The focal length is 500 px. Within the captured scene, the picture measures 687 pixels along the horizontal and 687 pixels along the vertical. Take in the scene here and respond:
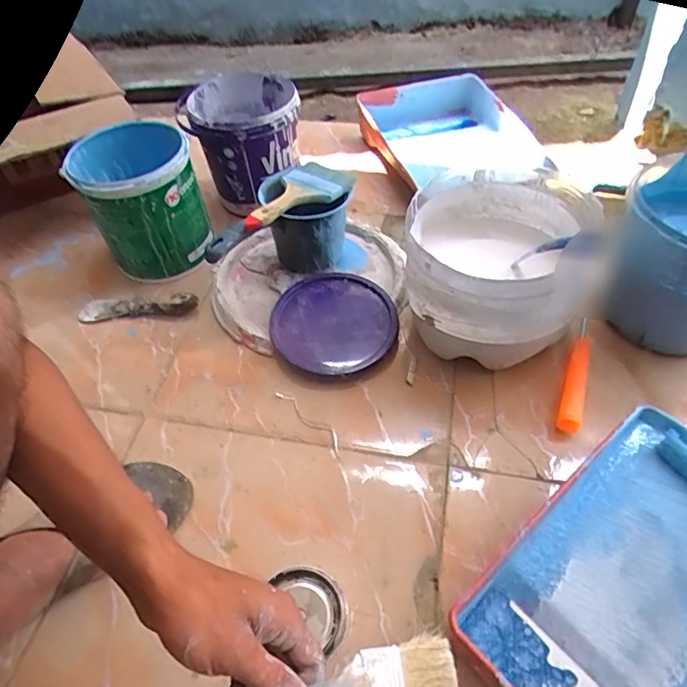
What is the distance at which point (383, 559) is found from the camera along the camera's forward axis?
55.4 cm

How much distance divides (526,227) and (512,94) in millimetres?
829

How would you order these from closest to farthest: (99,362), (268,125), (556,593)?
(556,593) → (99,362) → (268,125)

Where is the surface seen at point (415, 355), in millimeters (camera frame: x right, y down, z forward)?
(104, 17, 728)

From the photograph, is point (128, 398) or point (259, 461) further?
point (128, 398)

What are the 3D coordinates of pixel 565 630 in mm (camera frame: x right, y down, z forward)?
(214, 276, 484)

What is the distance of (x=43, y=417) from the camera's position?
0.373 meters

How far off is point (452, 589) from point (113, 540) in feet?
1.151

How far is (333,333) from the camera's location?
2.366ft

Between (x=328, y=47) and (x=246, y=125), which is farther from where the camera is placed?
(x=328, y=47)

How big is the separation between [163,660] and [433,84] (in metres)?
1.203

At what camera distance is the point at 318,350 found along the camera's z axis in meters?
0.712

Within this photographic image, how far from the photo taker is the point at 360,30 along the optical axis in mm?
1658

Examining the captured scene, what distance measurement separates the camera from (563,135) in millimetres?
1150

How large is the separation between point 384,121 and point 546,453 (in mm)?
873

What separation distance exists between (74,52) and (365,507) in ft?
3.494

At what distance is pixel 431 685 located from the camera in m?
0.350

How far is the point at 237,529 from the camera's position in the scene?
58.7 cm

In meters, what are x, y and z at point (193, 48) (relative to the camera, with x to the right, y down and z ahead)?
(-0.475, -0.935, 1.595)

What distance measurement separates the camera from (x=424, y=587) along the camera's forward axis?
533 mm

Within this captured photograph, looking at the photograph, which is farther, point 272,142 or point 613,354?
point 272,142

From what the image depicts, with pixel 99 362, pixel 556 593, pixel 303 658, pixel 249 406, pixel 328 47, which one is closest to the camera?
pixel 303 658

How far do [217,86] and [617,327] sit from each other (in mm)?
803
